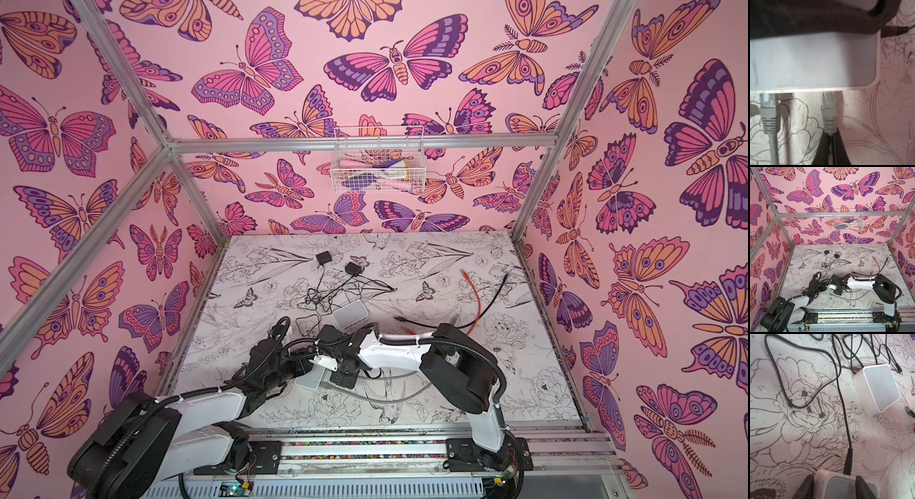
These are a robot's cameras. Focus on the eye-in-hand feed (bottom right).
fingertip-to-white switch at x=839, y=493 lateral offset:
right by 0.5cm
